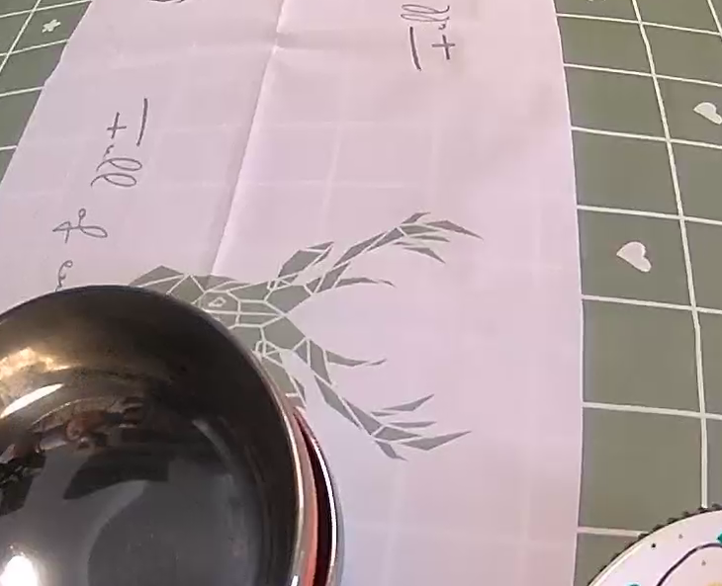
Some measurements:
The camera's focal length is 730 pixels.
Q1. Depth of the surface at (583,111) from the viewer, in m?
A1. Roughly 0.349 metres.

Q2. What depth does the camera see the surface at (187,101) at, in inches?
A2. Roughly 15.2 inches from the viewpoint.

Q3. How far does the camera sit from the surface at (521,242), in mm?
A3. 311 millimetres from the camera.

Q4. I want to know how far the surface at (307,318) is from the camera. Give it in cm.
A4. Depth: 30.2 centimetres.

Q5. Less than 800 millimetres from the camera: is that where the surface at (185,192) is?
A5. yes

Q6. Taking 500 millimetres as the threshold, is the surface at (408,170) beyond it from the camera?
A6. no

